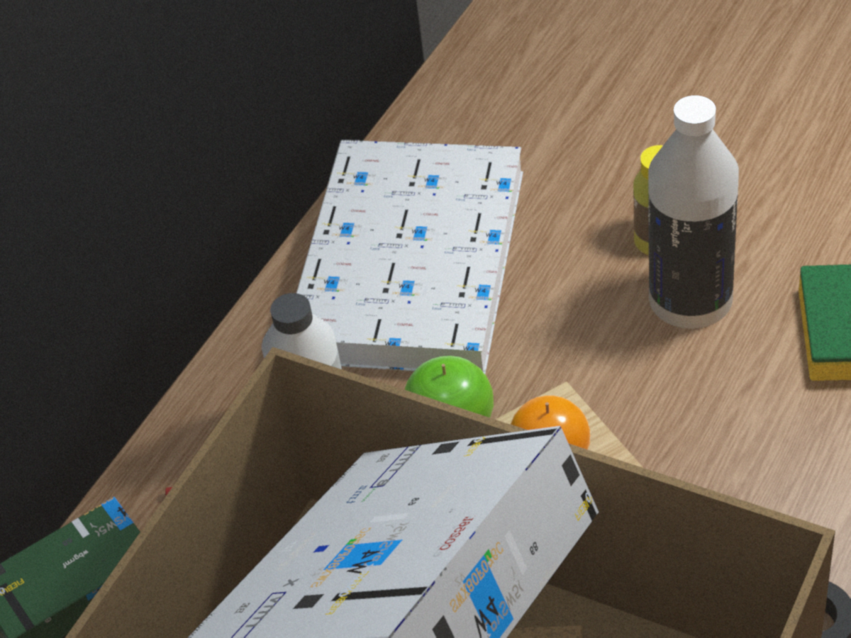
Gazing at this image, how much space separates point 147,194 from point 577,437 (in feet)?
2.157

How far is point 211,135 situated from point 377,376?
0.533m

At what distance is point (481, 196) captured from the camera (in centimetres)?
149.2

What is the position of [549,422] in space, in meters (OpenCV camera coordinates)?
(0.092, 0.077, 1.284)

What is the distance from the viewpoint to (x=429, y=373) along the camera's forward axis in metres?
1.318

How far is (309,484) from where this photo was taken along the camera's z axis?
4.296 feet

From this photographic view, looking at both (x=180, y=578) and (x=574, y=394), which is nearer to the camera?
(x=180, y=578)

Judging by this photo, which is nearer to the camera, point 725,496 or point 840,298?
point 725,496

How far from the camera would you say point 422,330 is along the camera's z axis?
1.394 meters

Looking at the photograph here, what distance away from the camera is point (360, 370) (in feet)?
4.633

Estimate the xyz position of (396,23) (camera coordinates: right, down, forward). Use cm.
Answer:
(-3.6, -36.6, 215.0)

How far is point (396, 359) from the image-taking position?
1402 mm

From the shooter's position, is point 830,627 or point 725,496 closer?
point 725,496

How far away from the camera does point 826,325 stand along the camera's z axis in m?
1.358

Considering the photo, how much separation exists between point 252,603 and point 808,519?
45.2cm

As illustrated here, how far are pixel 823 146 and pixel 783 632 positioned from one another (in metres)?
0.635

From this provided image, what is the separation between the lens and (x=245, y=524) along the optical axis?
1.233 meters
